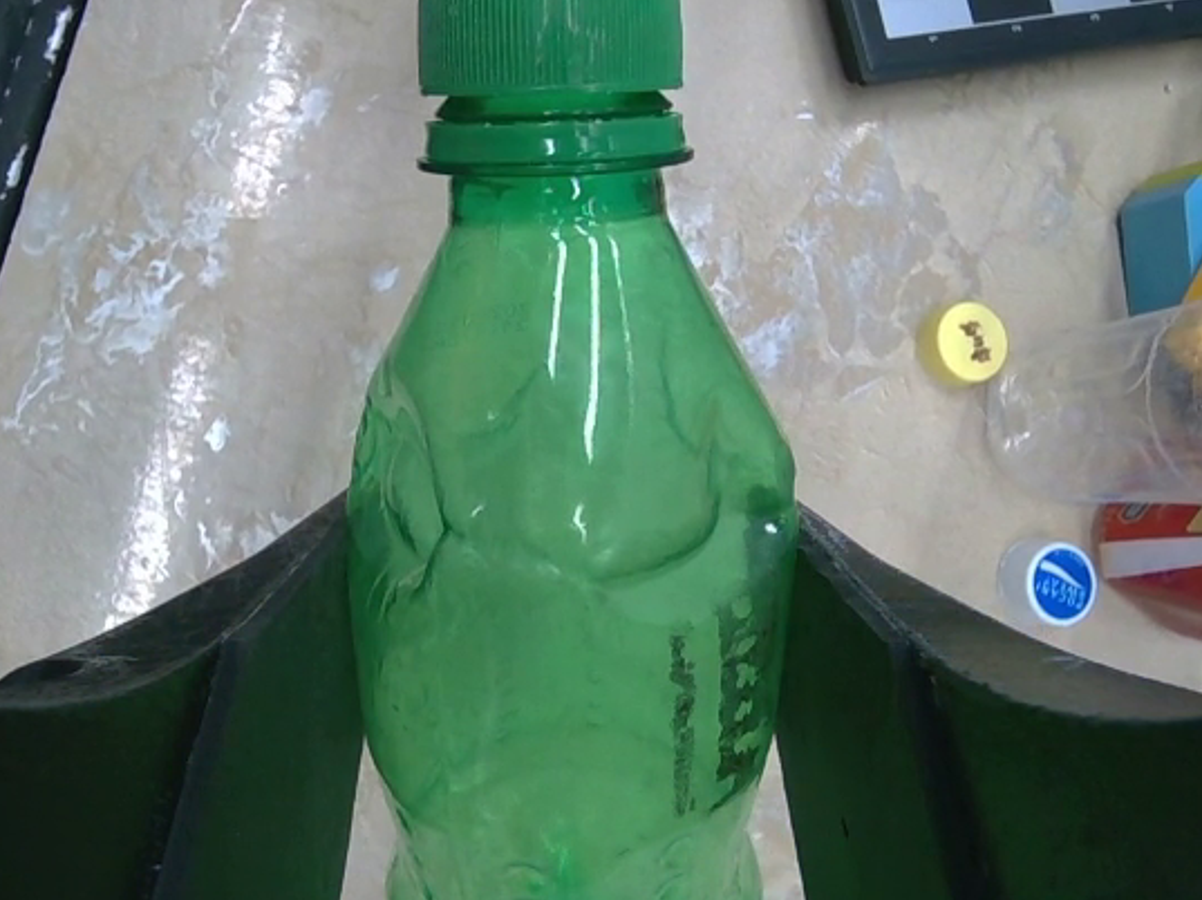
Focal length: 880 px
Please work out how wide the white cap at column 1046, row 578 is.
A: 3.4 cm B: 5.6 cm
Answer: A
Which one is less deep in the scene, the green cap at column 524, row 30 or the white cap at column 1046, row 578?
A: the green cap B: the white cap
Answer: A
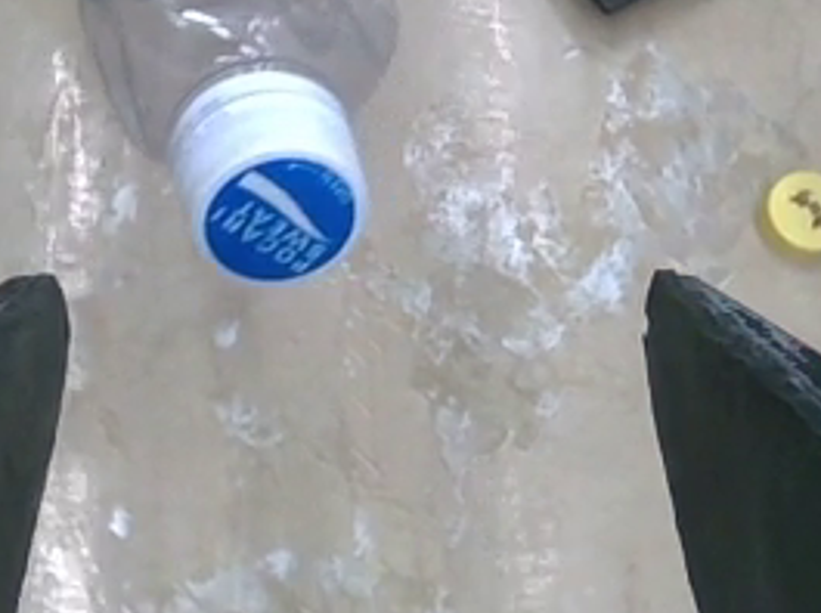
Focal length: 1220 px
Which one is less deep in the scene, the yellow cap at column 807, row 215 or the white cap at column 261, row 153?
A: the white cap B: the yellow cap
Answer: A
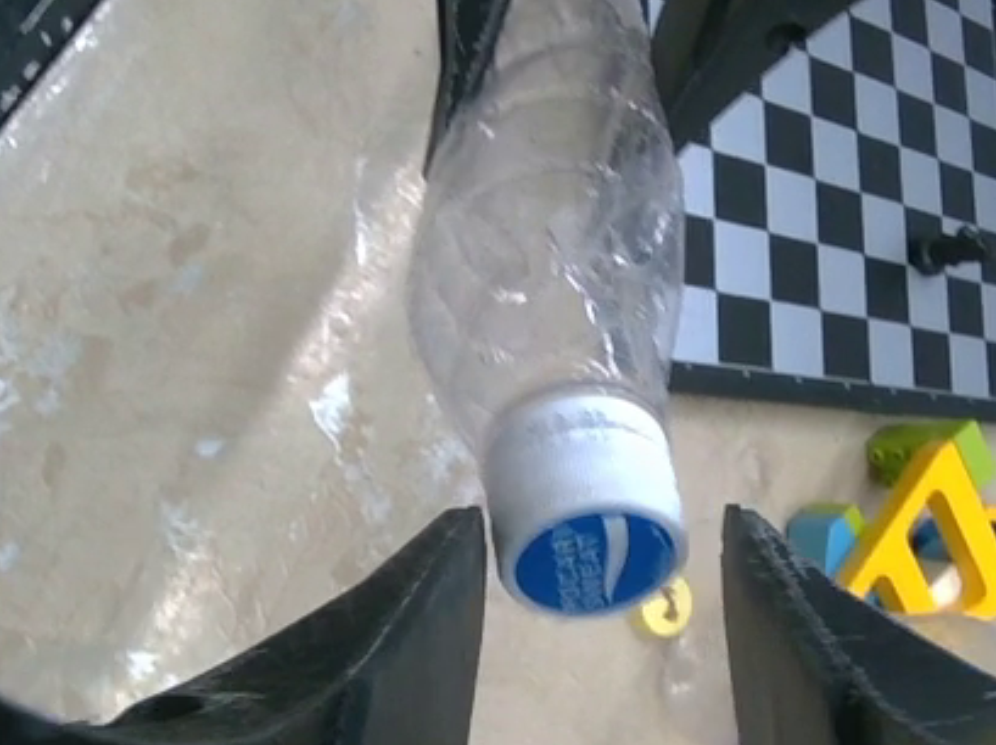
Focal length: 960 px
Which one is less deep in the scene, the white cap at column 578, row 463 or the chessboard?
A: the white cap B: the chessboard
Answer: A
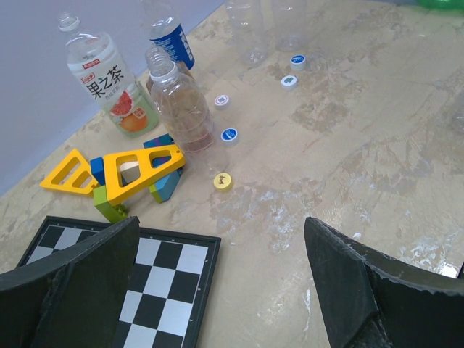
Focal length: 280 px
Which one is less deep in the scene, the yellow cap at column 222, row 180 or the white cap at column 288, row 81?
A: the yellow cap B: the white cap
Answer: A
